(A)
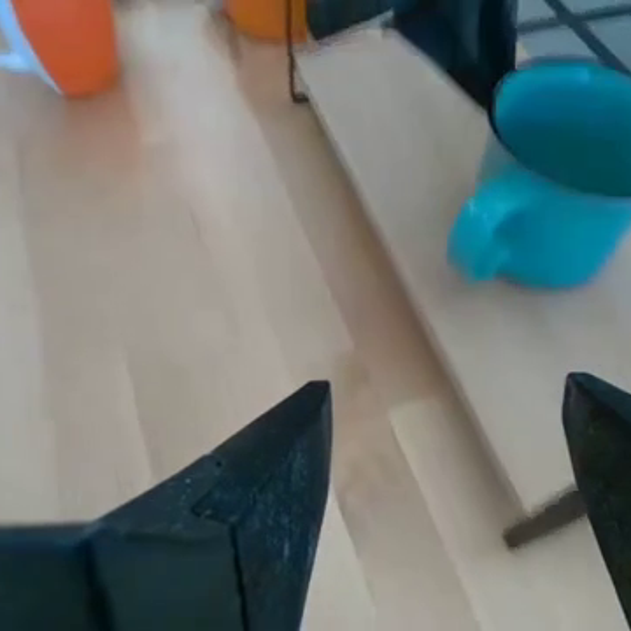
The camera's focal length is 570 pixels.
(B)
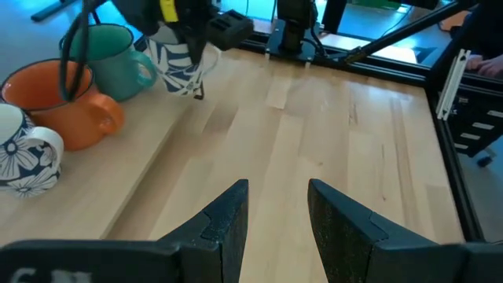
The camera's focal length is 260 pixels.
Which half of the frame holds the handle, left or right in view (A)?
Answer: right
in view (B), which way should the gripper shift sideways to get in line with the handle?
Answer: left
